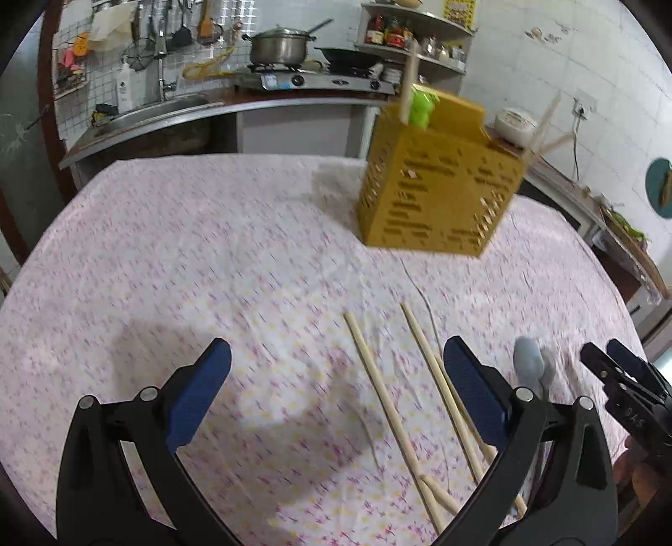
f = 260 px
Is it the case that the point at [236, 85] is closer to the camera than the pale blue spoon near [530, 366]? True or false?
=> false
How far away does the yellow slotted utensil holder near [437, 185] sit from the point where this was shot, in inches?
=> 8.4 inches
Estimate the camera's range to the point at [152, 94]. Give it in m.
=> 0.751 metres
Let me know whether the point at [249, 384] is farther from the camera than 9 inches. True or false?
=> false
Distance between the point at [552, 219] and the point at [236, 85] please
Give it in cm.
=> 125.0 centimetres
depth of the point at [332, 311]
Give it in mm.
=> 198 millimetres
